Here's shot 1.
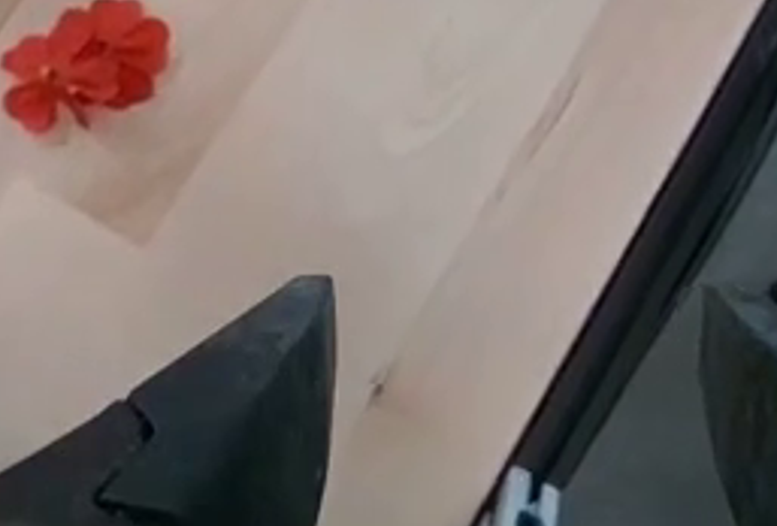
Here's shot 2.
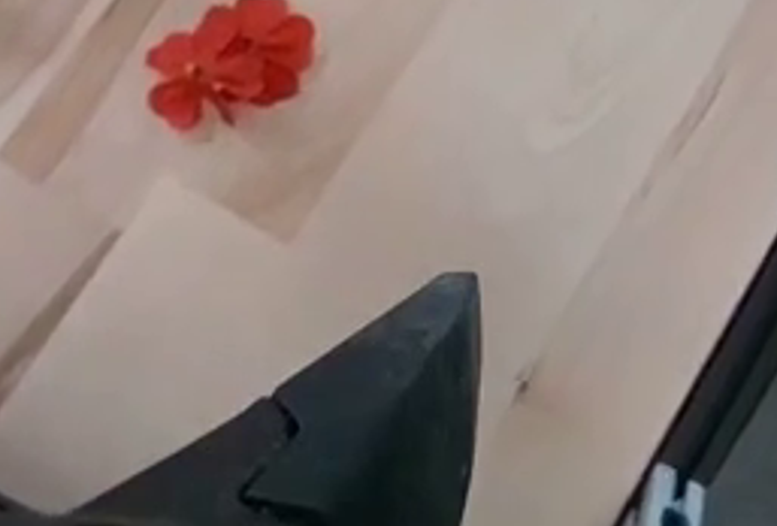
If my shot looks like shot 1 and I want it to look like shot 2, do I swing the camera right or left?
Left.
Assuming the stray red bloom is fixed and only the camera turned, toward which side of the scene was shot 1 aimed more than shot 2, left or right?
Right.
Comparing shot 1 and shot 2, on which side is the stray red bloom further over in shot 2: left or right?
Right.
